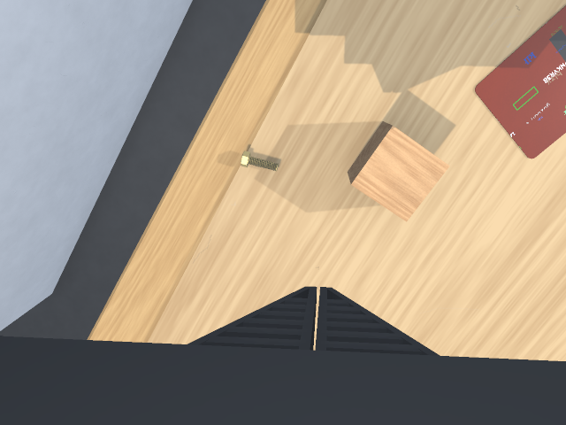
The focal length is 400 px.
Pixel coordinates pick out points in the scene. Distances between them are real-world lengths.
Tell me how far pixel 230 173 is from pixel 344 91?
0.081 m

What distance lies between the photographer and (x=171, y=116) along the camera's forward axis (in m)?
1.109

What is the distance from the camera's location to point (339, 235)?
0.238 meters

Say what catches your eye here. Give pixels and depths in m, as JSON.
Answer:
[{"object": "cube", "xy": [395, 171], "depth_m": 0.190}, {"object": "bolt", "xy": [256, 162], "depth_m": 0.226}]

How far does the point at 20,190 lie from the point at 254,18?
65.7 centimetres

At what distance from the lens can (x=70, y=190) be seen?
1.012 meters

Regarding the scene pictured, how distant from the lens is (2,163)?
0.719 m

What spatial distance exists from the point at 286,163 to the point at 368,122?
5.2 centimetres

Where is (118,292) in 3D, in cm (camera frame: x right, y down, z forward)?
(-10.6, 5.2, 26.8)

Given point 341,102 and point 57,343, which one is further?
point 341,102

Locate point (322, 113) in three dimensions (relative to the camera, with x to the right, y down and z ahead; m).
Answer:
(0.022, -0.055, 0.219)

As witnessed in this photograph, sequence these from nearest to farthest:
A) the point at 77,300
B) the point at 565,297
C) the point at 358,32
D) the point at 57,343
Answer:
the point at 57,343, the point at 358,32, the point at 565,297, the point at 77,300

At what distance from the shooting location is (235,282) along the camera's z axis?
0.254m

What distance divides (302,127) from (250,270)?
0.310 feet

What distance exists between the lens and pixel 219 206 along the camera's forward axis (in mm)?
241

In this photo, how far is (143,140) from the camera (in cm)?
113.6

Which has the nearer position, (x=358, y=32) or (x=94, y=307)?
(x=358, y=32)

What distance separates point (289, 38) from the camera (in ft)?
0.697
